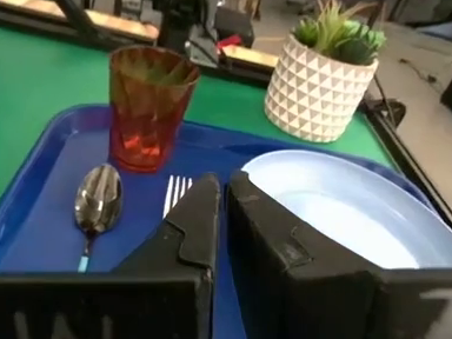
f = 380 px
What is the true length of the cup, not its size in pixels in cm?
Roughly 12.9cm.
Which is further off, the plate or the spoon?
The plate.
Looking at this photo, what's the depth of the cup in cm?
Roughly 33.7cm.
